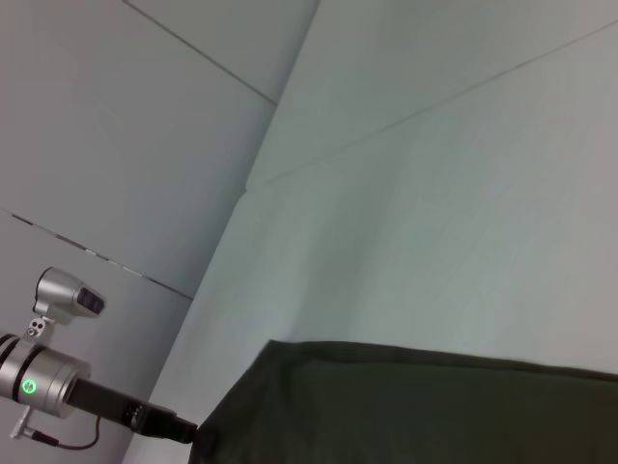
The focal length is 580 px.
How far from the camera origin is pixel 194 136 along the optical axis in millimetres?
1075

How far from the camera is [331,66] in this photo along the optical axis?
95.7 cm

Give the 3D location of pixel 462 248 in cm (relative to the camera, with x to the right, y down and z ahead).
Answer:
(11.8, 1.2, 47.1)

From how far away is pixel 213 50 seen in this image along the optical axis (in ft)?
3.59

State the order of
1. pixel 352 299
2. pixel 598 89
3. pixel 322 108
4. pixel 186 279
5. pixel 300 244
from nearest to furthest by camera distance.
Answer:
pixel 598 89, pixel 352 299, pixel 300 244, pixel 322 108, pixel 186 279

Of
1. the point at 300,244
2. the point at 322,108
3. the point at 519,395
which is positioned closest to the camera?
the point at 519,395

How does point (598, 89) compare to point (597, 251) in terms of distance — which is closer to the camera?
point (597, 251)

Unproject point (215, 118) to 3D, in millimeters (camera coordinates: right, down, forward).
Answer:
(-185, -216, 1095)

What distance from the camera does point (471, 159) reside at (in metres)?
0.52

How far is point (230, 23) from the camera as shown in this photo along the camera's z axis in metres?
1.11

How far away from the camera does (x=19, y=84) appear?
3.082 ft

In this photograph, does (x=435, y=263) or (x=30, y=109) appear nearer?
(x=435, y=263)

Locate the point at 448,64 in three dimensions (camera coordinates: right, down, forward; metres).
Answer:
(0.145, -0.184, 0.637)

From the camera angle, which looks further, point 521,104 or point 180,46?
point 180,46

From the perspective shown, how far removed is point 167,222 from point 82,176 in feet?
0.52

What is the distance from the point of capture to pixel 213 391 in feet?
2.44

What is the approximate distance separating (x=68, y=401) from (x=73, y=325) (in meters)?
0.42

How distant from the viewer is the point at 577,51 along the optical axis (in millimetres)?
471

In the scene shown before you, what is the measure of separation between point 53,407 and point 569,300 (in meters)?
0.47

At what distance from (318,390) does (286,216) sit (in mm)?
346

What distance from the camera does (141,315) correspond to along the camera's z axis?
1.02m

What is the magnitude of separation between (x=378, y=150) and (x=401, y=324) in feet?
0.84

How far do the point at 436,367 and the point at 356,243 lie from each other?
0.22 meters
